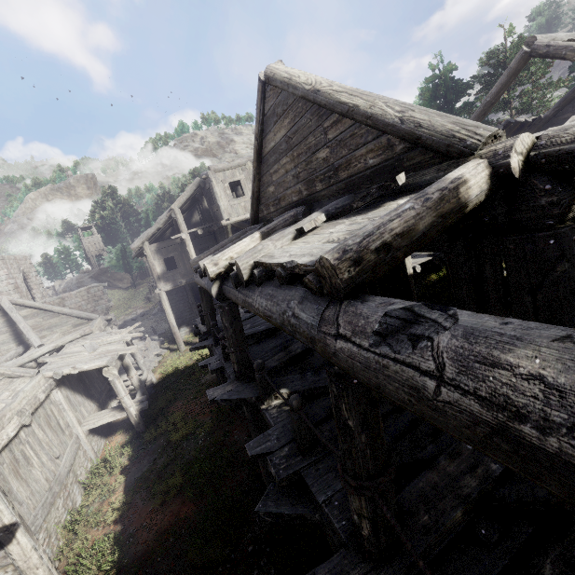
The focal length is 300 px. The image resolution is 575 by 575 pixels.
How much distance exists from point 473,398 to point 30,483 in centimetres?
1287

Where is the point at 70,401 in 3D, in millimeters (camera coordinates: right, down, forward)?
(-9386, 4903, 12785)

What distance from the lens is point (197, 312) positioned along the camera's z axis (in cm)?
2326

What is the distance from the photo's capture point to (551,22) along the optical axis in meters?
74.4

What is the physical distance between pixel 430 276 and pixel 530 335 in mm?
13544

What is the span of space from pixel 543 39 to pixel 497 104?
9364 mm

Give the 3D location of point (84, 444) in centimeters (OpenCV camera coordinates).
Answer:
(-857, 659, 1247)

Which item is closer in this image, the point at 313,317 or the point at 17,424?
the point at 313,317

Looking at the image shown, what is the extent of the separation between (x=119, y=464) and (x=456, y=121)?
1465 cm

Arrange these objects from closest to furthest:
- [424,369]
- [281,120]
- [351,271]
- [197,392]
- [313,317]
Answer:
[424,369], [351,271], [313,317], [281,120], [197,392]

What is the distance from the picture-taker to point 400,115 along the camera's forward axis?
150 inches

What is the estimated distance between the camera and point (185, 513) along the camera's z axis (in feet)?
26.2

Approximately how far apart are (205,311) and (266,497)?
23.8ft

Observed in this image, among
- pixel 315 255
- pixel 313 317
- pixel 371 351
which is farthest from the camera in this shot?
pixel 315 255

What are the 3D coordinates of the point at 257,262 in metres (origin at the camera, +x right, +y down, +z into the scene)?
(-0.42, -0.35, 4.16)

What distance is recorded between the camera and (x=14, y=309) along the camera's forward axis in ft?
57.9

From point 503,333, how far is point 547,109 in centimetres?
2450

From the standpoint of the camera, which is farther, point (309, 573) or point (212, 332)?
point (212, 332)

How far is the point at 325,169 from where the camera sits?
5.69 metres

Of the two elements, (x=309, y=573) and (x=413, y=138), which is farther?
(x=413, y=138)

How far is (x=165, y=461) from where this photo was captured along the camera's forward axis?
1068cm

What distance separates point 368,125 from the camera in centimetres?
431

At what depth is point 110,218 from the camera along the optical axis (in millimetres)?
62626
